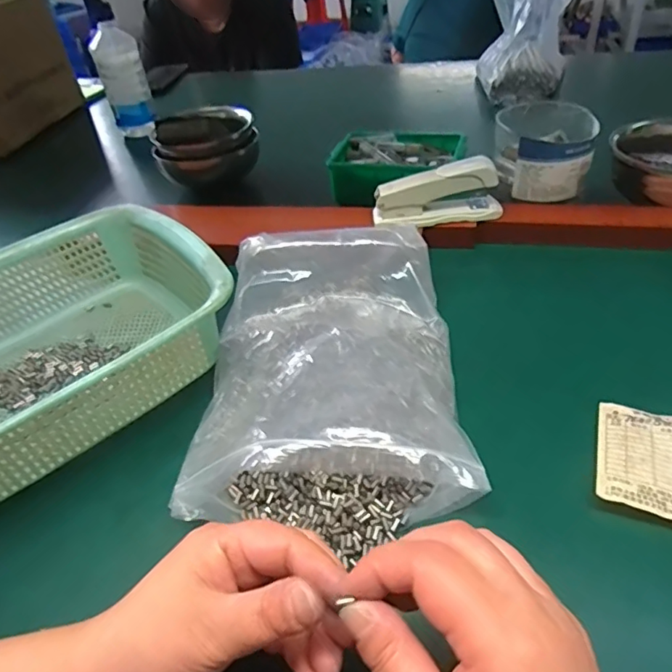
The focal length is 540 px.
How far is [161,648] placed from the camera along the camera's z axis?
21.7 centimetres

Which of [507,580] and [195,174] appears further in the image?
[195,174]

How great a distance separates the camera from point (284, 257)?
0.447 metres

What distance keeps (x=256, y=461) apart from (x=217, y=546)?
0.217 feet

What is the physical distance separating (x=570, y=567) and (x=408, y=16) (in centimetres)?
225.5

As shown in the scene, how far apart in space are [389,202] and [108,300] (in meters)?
0.289

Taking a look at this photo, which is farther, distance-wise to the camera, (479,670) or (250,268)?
(250,268)

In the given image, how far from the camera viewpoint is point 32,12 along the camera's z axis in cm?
89.6

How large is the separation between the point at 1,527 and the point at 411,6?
2.253 m

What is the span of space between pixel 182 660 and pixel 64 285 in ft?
1.291

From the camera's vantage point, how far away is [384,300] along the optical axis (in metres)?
0.464

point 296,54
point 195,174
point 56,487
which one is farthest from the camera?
point 296,54

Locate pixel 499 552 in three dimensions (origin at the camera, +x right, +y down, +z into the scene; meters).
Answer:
(0.064, 0.085, 0.210)

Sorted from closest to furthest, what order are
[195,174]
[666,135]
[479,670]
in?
1. [479,670]
2. [666,135]
3. [195,174]

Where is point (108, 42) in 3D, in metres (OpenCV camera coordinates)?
(-0.345, -0.445, 0.815)

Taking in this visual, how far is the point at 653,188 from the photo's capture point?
1.720 ft

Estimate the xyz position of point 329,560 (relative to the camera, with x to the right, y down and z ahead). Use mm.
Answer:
(-3, 99, 237)

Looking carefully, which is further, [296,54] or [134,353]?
[296,54]

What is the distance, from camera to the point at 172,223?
467 mm

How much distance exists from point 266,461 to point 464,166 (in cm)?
35.0

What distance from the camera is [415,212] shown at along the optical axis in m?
0.536

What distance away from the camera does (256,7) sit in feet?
4.783

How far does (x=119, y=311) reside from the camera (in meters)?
0.510
